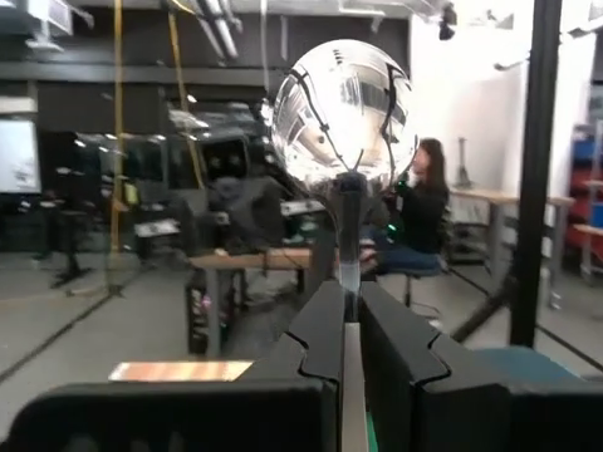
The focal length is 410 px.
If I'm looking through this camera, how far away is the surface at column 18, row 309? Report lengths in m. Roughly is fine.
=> That's 3.28 m.
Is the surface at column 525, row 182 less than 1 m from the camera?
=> yes
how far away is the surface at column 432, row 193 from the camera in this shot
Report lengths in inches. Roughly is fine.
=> Somewhere near 95 in.
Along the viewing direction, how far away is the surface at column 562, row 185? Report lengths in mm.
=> It's 3760 mm away.
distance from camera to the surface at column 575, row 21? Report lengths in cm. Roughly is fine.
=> Around 308 cm.
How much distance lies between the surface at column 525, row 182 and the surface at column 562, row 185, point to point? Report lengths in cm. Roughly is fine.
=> Estimated: 377 cm.
